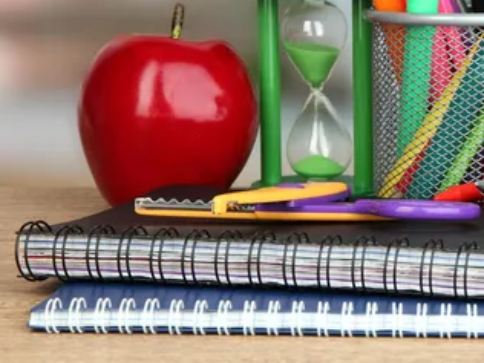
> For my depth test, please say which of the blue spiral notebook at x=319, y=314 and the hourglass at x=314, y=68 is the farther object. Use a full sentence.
Given the blue spiral notebook at x=319, y=314 and the hourglass at x=314, y=68, the farther one from the lens is the hourglass.
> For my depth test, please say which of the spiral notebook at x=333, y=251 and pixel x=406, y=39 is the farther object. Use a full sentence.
Given the spiral notebook at x=333, y=251 and pixel x=406, y=39, the farther one from the lens is pixel x=406, y=39.
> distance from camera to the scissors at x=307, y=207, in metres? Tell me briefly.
From the lens, the scissors at x=307, y=207 is about 0.755m away.
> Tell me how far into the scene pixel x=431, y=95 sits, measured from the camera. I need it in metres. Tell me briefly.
In this image, the depth of pixel x=431, y=95 is roughly 0.820m.
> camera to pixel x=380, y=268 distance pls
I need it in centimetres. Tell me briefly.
The distance between the lens and pixel x=380, y=268 is 69.8cm.
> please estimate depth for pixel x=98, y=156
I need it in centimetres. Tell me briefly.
The depth of pixel x=98, y=156 is 85.4cm.
